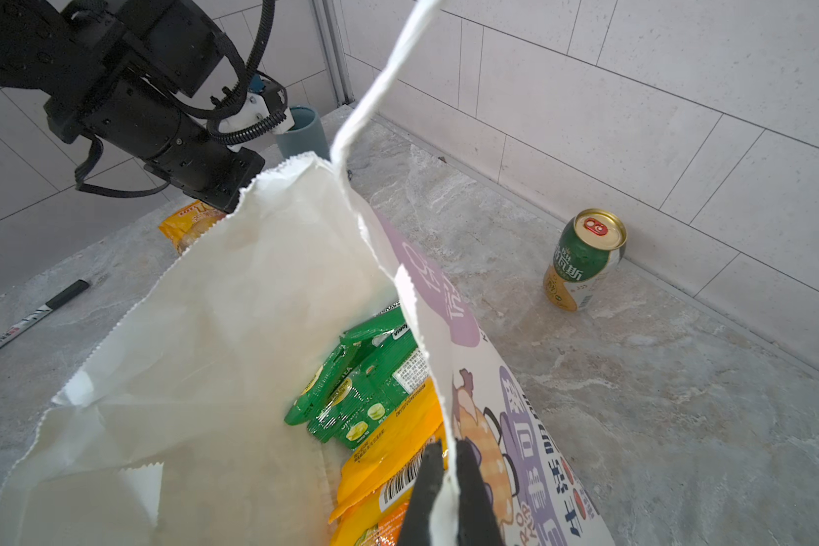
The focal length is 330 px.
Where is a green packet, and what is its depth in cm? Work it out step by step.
Pixel: (391, 371)
Edges: (351, 371), (391, 412)
Size in pixels = √((391 - 351)² + (412 - 371)²) = 57 px
Real size ≈ 5.4 cm
Distance = focal length · real size / size in pixels = 330 · 5.4 / 57 = 31.3 cm
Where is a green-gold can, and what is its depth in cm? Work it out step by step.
Pixel: (592, 242)
Edges: (550, 300), (613, 214)
Size in pixels = √((613 - 550)² + (300 - 214)²) = 107 px
Real size ≈ 11.8 cm
Distance = focal length · real size / size in pixels = 330 · 11.8 / 107 = 36.4 cm
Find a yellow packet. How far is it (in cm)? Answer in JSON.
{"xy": [190, 221], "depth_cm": 44.6}
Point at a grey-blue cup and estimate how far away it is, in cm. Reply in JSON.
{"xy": [299, 135], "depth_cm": 52.4}
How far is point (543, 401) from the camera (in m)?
0.363
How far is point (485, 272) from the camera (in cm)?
45.6
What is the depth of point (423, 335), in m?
0.101
